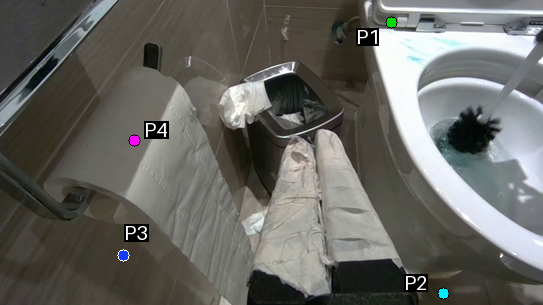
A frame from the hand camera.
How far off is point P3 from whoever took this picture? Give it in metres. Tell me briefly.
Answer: The range from the camera to point P3 is 0.359 metres.
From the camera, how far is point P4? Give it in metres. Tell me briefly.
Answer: The camera is separated from point P4 by 0.215 metres.
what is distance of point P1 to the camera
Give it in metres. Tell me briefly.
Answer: Seen from the camera, point P1 lies at a depth of 0.611 metres.
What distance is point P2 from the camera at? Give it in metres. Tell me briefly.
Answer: The z-distance from the camera to point P2 is 0.731 metres.
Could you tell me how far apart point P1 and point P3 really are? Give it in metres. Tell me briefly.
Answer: The 3D distance between point P1 and point P3 comes to 0.609 metres.
